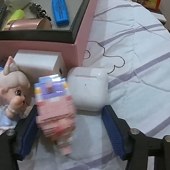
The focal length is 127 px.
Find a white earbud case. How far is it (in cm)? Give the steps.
Pixel: (88, 89)
Edges: (87, 67), (87, 111)
Size in pixels = 111 − 67 = 44 px
Physical size ≈ 4.3 cm
Distance = focal length × physical size ÷ size in pixels = 127 × 4.3 ÷ 44 = 12.4 cm
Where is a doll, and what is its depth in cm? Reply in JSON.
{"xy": [12, 91], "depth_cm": 10.0}
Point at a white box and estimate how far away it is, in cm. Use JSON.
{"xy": [39, 60], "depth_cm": 11.5}
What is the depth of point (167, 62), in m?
0.13
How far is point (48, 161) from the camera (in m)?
0.10
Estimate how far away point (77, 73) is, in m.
0.13
